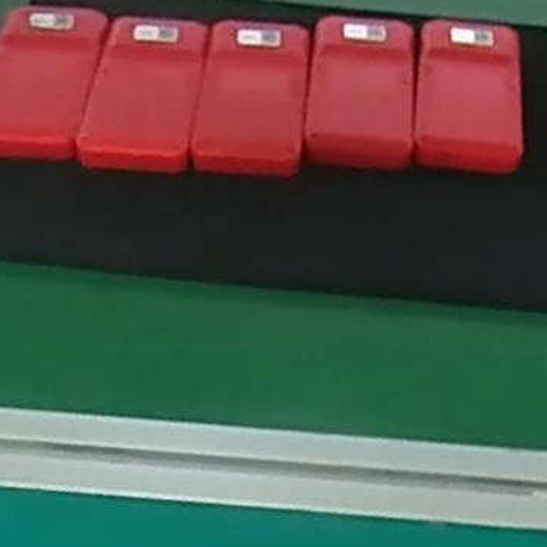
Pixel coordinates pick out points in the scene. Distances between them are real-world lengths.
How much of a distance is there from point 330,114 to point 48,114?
0.156 m

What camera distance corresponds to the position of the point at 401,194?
2.157ft

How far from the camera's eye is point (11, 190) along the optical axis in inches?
22.94

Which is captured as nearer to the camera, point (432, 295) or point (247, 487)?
point (247, 487)

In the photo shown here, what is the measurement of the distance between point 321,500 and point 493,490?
80mm

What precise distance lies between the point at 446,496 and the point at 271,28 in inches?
11.92

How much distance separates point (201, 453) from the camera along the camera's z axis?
19.41 inches

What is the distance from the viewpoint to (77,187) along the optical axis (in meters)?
0.598

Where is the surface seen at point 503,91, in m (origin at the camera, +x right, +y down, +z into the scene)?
(0.135, -0.107, 0.613)

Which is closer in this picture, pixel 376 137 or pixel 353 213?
pixel 376 137

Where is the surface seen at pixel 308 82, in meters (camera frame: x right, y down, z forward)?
(0.021, -0.111, 0.614)

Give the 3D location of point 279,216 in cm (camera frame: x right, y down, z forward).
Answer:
(0.4, -3.5, 65.0)

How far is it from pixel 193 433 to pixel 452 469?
12.2cm

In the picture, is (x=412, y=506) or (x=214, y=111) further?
(x=214, y=111)

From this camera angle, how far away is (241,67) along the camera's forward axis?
0.616m

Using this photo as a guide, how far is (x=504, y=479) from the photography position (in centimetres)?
48.8

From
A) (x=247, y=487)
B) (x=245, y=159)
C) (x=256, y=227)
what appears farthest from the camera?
(x=256, y=227)

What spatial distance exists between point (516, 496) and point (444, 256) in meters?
0.216

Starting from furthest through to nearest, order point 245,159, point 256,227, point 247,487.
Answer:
1. point 256,227
2. point 245,159
3. point 247,487

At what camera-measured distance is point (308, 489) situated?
1.623 ft

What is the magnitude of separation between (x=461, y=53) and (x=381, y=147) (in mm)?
95

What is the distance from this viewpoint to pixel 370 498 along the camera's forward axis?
49.5cm

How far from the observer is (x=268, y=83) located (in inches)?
23.96
